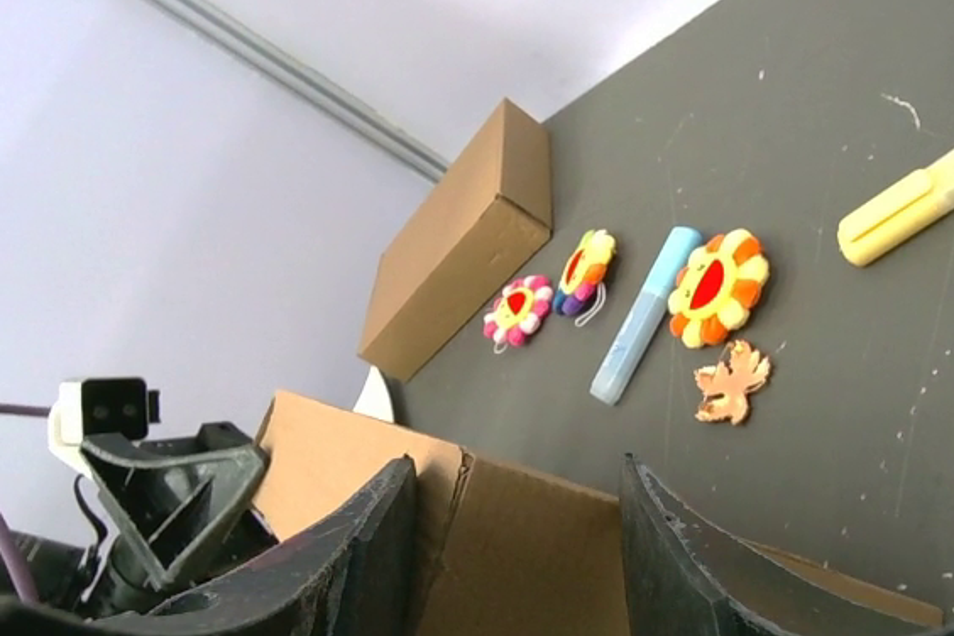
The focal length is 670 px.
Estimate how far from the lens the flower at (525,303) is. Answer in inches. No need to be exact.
approximately 22 inches
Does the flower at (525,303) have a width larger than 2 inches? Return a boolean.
true
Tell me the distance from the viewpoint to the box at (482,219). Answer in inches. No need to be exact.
approximately 23 inches
